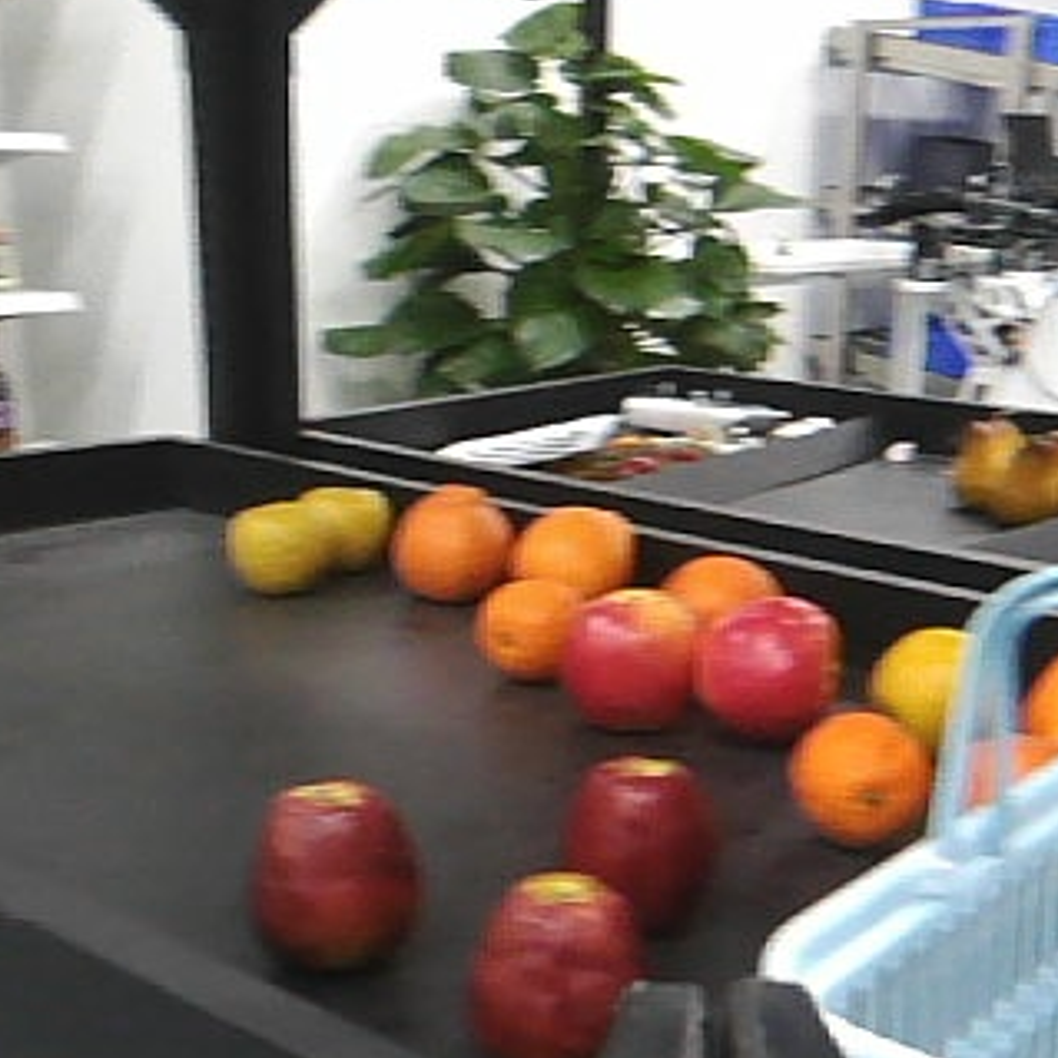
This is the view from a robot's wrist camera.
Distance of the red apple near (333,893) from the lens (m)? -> About 0.712 m.
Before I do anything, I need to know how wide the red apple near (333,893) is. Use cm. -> About 7.4 cm.
